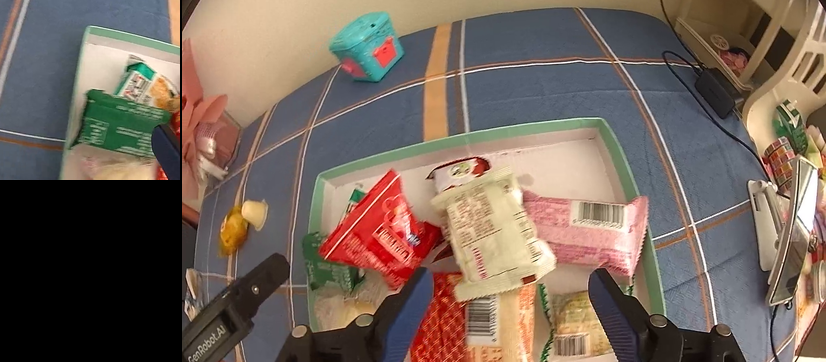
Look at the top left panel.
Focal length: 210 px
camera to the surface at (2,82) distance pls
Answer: 19.7 centimeters
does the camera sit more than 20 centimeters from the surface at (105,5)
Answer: yes
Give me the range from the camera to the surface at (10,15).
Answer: 21.7 centimeters
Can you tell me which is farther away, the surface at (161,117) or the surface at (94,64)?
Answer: the surface at (94,64)
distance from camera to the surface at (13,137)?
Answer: 18.6 centimeters
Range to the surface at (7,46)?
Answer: 20.7 centimeters
